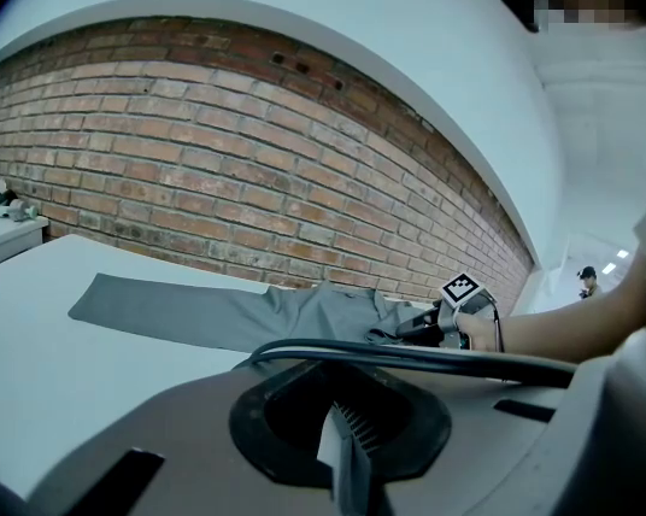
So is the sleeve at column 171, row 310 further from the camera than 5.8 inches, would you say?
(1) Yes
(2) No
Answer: 1
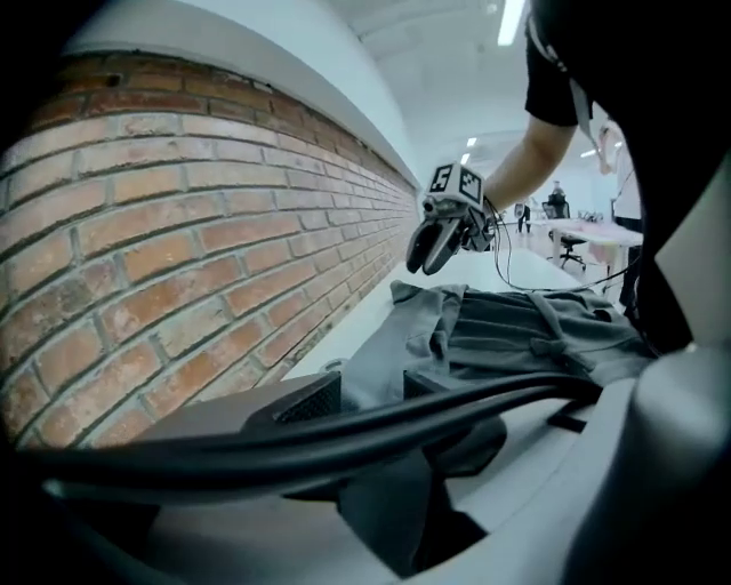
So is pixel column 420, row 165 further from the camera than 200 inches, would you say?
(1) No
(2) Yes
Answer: 1
